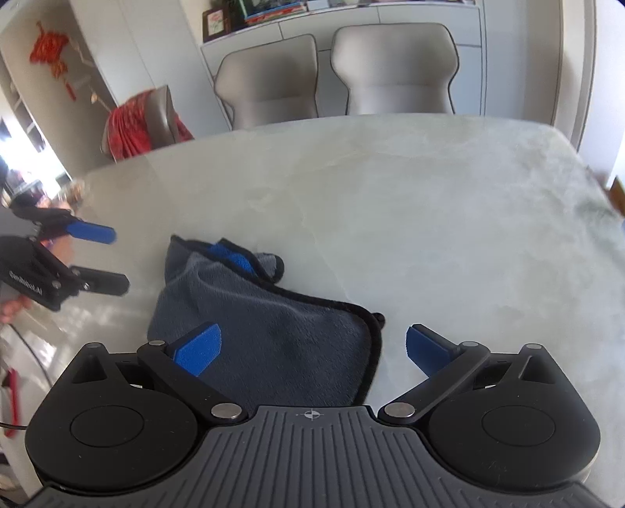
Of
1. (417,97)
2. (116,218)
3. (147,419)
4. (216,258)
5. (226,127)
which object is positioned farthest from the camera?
(226,127)

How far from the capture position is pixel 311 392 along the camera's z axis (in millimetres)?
213

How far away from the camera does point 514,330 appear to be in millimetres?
201

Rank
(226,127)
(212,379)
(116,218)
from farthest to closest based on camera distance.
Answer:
(226,127), (116,218), (212,379)

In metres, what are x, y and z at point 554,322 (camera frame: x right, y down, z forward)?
(0.214, 0.055, 0.192)

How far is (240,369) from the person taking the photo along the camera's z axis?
0.236m

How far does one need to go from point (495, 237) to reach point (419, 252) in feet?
0.284

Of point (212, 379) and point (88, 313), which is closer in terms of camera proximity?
point (212, 379)

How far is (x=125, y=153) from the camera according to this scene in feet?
3.184

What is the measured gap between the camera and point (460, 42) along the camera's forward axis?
2.466 ft

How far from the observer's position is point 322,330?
0.802 ft

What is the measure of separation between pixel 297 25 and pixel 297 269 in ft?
3.599

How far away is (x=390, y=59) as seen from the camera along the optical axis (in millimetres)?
779

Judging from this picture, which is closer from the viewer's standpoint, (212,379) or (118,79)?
(212,379)

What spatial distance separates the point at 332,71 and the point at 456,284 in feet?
3.377

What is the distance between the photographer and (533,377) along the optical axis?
0.069 metres

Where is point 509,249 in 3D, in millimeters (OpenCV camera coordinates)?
(198, -12, 249)

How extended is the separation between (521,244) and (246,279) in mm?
288

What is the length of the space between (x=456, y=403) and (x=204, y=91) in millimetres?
1511

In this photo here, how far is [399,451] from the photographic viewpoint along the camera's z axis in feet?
0.149

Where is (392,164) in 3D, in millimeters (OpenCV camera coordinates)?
(112, -138, 394)

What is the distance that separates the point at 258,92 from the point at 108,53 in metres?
1.042
